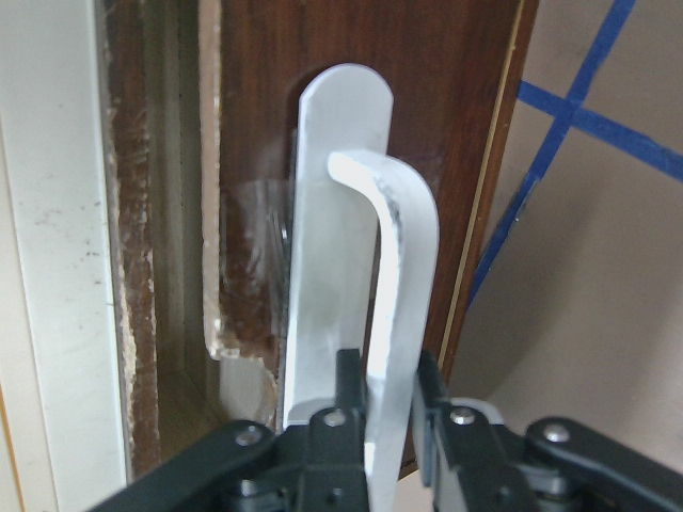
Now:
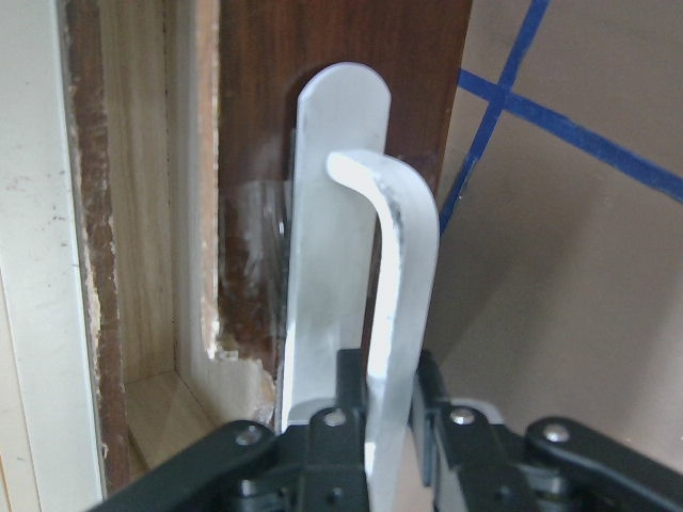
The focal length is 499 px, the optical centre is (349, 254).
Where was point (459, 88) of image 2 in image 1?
[519, 101]
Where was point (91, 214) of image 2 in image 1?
[128, 250]
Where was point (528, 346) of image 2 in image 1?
[593, 384]
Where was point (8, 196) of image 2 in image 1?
[37, 232]
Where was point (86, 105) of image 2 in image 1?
[126, 129]
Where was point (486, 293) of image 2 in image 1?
[544, 325]
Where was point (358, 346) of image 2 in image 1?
moved
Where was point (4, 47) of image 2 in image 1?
[36, 65]
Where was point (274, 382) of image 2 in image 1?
moved
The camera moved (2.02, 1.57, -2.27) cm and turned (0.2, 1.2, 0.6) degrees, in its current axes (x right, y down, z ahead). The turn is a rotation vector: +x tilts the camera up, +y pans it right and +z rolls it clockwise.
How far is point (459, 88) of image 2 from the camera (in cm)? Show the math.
In image 1: (519, 101)
Lens distortion: small
With the camera's turn undone = (519, 101) rotated by (-0.2, -1.2, -0.6) degrees = (506, 102)
Shift in x = 506 - 459 = 47 px
Pixels from centre = 506 - 349 = 157 px
Depth = (focal length × move right - pixels from centre × move ahead) / shift = (499 × 2.02 - 157 × (-2.27)) / 47 = (1007.98 - (-356.39)) / 47 = 1364.37 / 47 = 29.0 cm
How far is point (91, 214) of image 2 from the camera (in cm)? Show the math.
In image 1: (128, 250)
Lens distortion: small
With the camera's turn undone = (128, 250) rotated by (-0.2, -1.2, -0.6) degrees = (115, 254)
Shift in y = 254 - 214 = 40 px
Pixels from centre = 254 - 254 = 0 px
Depth = (focal length × move down - pixels from centre × move ahead) / shift = (499 × 1.57 - 0 × (-2.27)) / 40 = (783.43 - 0) / 40 = 783.43 / 40 = 19.6 cm
